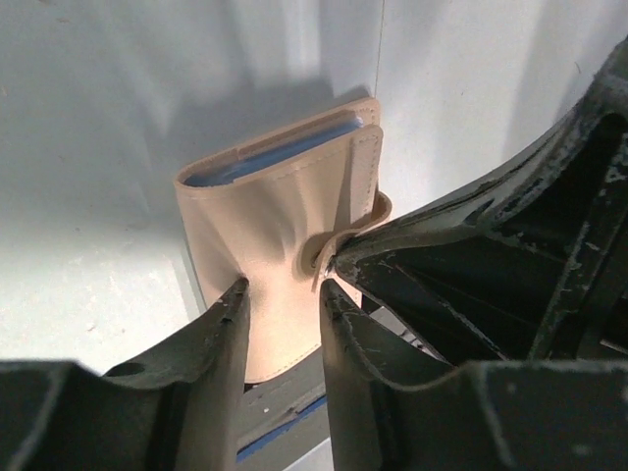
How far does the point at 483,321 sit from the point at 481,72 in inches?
4.56

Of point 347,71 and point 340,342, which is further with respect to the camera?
point 347,71

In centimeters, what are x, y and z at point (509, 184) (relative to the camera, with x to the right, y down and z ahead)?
(4.4, -1.1, 9.8)

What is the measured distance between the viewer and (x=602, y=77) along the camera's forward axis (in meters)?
0.071

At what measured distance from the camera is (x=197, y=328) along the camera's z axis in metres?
0.097

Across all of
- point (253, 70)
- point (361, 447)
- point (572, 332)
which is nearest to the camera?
point (361, 447)

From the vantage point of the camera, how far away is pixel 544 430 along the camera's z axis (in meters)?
0.032

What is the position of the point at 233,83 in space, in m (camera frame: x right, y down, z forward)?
(-0.023, -0.044, 0.120)

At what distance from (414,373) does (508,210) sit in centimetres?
4.4

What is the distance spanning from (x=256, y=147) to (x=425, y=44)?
0.251 feet

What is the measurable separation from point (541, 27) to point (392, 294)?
14.1cm

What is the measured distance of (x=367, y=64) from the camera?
147mm

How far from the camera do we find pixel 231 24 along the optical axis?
0.363ft

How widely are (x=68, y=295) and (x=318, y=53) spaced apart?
108 millimetres

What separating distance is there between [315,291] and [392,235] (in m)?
0.046

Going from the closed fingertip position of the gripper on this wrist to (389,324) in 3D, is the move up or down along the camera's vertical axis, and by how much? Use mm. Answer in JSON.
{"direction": "down", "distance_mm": 35}

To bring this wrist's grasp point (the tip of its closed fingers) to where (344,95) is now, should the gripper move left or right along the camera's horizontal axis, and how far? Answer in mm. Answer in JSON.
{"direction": "right", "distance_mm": 22}

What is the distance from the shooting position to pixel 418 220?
0.441 ft

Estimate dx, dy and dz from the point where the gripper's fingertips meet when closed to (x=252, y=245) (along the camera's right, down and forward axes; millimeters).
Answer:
(-10, -16, -4)

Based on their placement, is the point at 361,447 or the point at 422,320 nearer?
the point at 361,447

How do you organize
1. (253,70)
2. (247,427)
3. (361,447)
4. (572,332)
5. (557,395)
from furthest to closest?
(247,427), (253,70), (572,332), (361,447), (557,395)

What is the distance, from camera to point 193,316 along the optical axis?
0.162 meters

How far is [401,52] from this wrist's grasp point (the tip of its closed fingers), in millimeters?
95

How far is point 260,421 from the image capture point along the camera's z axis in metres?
0.238

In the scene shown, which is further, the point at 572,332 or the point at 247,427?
the point at 247,427

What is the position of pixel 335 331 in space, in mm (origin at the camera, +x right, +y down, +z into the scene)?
(5, 22, 99)

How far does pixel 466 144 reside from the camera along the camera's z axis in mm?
213
